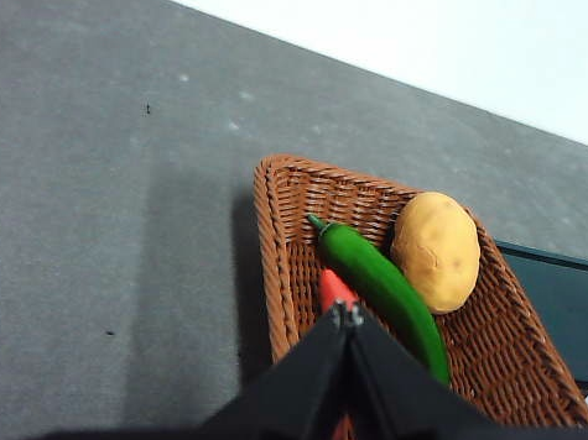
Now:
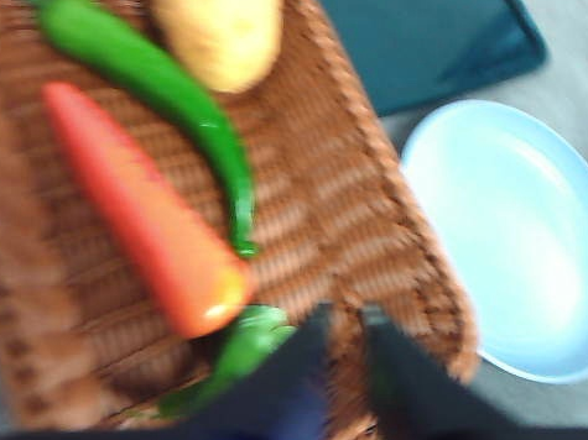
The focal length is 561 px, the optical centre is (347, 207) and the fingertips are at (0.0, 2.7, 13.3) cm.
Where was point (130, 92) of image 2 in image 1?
[368, 299]
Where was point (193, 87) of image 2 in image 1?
[415, 296]
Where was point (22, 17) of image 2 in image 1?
[311, 238]
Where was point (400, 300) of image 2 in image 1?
out of view
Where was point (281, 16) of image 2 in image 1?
[480, 266]
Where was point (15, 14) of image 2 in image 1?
[307, 236]
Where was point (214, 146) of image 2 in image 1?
[422, 336]
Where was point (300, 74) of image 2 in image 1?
[491, 311]
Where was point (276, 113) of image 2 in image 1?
[467, 340]
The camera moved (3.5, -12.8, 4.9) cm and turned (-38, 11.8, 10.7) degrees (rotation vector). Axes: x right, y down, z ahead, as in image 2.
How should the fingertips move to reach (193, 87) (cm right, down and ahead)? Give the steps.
Match in image 1: (415, 296)
Lens distortion: small
Without the rotation = (415, 296) rotated by (38, -11.8, -10.7) degrees = (274, -107)
Disparity in y = -107 - 87 = -194 px
Pixels from centre = -107 - 207 = -314 px
Depth = (focal length * move down - pixels from centre * move ahead) / disparity = (561 * (-12.8) - (-314) * 4.9) / (-194) = (-7180.8 - (-1538.6)) / (-194) = -5642.2 / (-194) = 29.1 cm
Right of the camera = (x - centre x) * depth / focal length = (193 - 347) * 29.1 / 561 = -8.0 cm
Down from the camera = (y - centre y) * depth / focal length = (87 - 207) * 29.1 / 561 = -6.2 cm
Offset = (right, down, depth) - fingertips = (-8.0, -6.2, 29.1) - (0.0, 2.7, 13.3) = (-8.0, -8.9, 15.8) cm
If I closed now, would that point be between the fingertips? no
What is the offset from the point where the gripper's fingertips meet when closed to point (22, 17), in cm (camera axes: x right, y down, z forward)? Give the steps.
Match in image 1: (311, 238)
Lens distortion: small
Without the rotation = (311, 238) rotated by (38, -11.8, -10.7) degrees = (133, -168)
Disparity in y = -168 - 17 = -185 px
Pixels from centre = -168 - 207 = -375 px
Depth = (focal length * move down - pixels from centre * move ahead) / disparity = (561 * (-12.8) - (-375) * 4.9) / (-185) = (-7180.8 - (-1837.5)) / (-185) = -5343.3 / (-185) = 28.9 cm
Right of the camera: about -16.6 cm
Down from the camera: about -9.7 cm
Offset = (right, down, depth) - fingertips = (-16.6, -9.7, 28.9) - (0.0, 2.7, 13.3) = (-16.6, -12.4, 15.6) cm
If I closed now, would that point be between the fingertips? no
